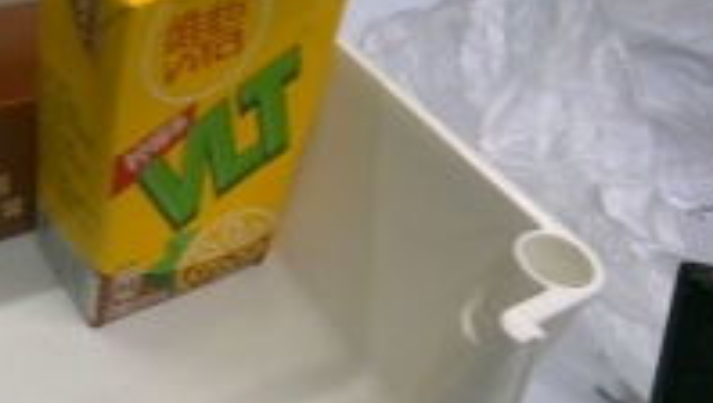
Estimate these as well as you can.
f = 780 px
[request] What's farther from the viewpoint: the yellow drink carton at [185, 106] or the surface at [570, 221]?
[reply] The surface at [570, 221].
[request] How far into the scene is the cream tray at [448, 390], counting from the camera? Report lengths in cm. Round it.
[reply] 17 cm.
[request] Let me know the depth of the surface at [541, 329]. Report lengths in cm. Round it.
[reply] 16 cm.
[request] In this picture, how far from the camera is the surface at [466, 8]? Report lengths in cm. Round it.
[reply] 31 cm.
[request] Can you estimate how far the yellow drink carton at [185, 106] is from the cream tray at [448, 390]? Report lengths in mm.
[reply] 88 mm.
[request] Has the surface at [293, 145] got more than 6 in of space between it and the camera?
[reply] Yes.
